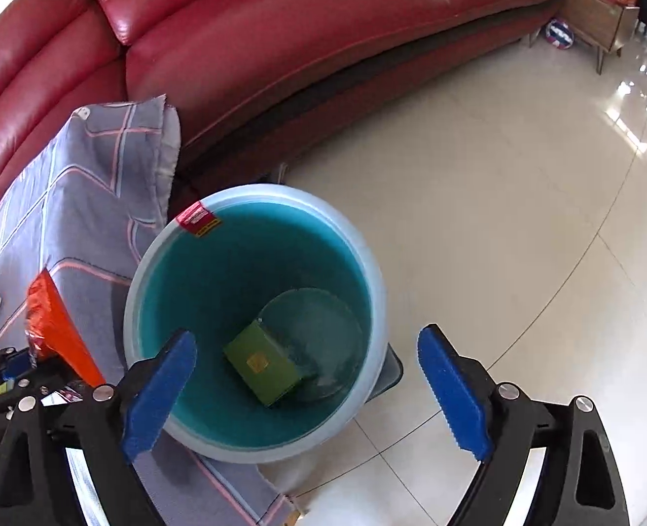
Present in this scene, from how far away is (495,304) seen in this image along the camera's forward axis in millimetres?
582

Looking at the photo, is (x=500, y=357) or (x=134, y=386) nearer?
(x=134, y=386)

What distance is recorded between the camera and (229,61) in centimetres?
40.6

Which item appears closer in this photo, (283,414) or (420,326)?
(283,414)

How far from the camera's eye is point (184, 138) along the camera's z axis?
422 mm

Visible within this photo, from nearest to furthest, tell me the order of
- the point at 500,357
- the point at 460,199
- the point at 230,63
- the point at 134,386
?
1. the point at 134,386
2. the point at 230,63
3. the point at 500,357
4. the point at 460,199

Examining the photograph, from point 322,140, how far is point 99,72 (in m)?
0.72

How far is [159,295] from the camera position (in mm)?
269

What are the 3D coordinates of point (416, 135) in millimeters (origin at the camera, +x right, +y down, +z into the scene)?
(262, -350, 763)

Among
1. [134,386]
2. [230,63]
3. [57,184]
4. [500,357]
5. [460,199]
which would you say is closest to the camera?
[134,386]

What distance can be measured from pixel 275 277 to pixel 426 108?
0.72m

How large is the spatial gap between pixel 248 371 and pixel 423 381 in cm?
37.7

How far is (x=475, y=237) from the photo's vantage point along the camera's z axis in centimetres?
63.9

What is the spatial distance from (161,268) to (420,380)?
0.52 meters

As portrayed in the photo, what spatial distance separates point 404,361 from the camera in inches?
22.88

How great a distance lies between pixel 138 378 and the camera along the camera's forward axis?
7.6 centimetres

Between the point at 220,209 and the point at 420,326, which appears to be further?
the point at 420,326

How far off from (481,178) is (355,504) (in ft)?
2.69

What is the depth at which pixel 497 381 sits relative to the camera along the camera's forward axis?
526mm

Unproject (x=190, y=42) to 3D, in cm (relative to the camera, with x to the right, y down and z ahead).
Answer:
(-26.0, -43.6, 44.1)

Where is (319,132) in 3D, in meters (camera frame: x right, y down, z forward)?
(-0.007, -0.288, 0.628)

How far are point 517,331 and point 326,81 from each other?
2.136 feet

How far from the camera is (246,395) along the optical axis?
0.35 metres
